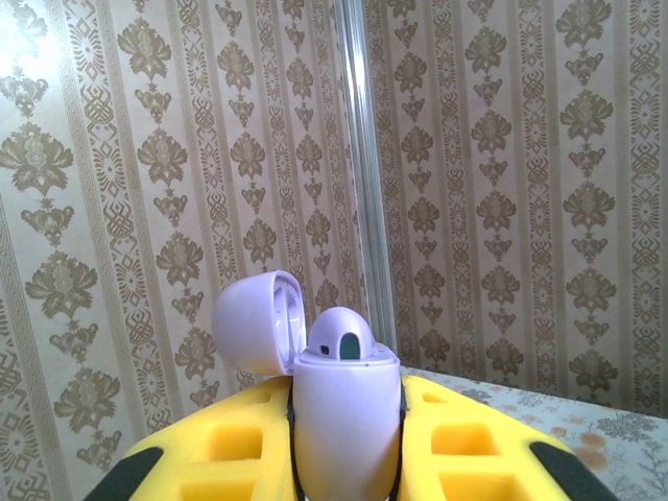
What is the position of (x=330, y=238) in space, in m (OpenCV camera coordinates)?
(-0.014, -0.025, 0.791)

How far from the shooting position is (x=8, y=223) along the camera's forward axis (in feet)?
1.335

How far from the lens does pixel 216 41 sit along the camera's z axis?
23.21 inches

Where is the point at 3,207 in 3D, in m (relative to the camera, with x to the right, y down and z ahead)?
(-0.335, -0.044, 0.403)

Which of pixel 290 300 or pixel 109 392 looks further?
pixel 109 392

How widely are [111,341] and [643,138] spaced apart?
75.1 centimetres

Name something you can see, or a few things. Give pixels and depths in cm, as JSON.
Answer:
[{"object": "charging case", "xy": [347, 412], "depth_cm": 6.7}, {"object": "seated earbud", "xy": [343, 338], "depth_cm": 7.3}]

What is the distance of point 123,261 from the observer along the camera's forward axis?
49.3cm

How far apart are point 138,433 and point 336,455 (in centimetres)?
53.9

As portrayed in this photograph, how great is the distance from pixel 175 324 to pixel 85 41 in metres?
0.355

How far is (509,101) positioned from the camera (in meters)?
0.664

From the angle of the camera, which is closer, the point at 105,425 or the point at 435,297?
the point at 105,425

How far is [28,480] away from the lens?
41.9 cm

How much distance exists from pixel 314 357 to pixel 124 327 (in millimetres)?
496

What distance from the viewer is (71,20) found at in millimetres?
447

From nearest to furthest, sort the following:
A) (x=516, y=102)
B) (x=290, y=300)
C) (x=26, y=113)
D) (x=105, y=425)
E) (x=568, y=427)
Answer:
1. (x=290, y=300)
2. (x=26, y=113)
3. (x=105, y=425)
4. (x=568, y=427)
5. (x=516, y=102)

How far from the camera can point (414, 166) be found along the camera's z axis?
79.2cm

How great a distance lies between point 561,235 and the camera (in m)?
0.651
